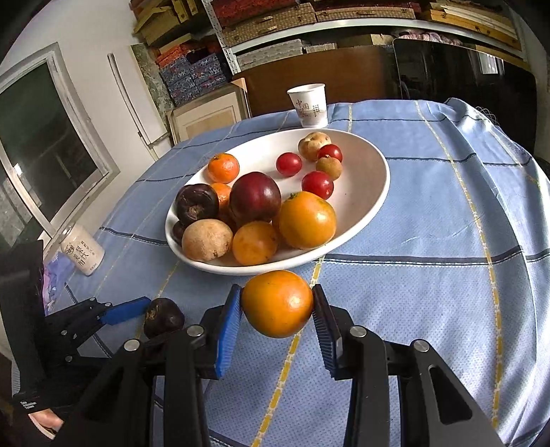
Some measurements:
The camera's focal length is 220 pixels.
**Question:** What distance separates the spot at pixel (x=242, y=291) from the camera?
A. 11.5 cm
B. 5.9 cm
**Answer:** A. 11.5 cm

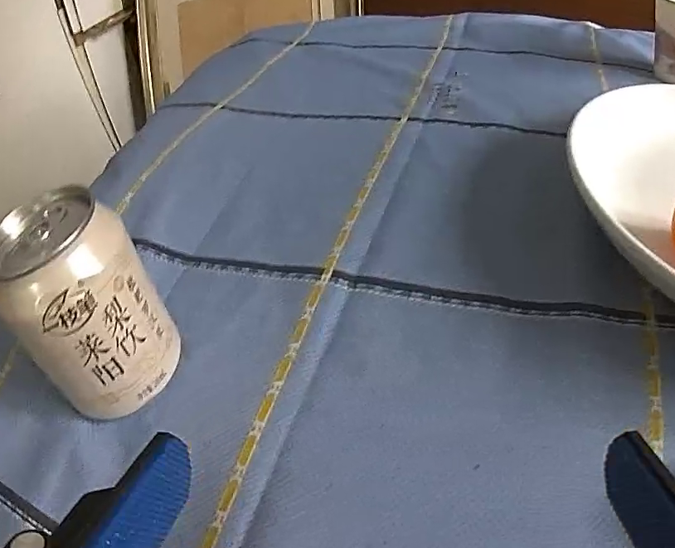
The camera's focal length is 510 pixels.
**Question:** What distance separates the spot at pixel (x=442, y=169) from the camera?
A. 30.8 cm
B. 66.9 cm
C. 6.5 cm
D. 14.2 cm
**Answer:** A. 30.8 cm

